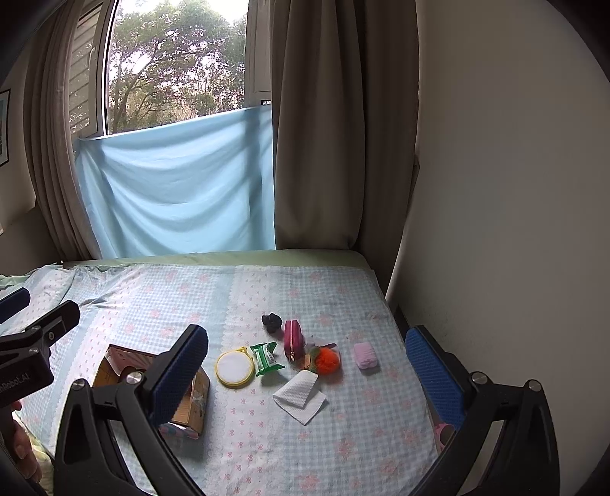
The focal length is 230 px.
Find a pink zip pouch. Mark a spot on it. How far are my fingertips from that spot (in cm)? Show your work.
Where the fingertips would meet: at (307, 326), depth ≈ 12.9 cm
Pink zip pouch: at (293, 336), depth ≈ 59.3 cm
Forward = object depth - fingertip depth = 59.3 - 12.9 = 46.4 cm
Right of the fingertips ≈ -3.2 cm
Down from the fingertips ≈ 16.1 cm
Total distance = √(forward² + right² + down²) = √(46.4² + (-3.2)² + 16.1²) = 49.2 cm
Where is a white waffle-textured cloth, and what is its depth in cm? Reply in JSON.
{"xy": [297, 396], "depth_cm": 49.8}
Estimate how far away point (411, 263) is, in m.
0.89
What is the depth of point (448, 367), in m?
0.07
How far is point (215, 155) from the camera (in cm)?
96.7
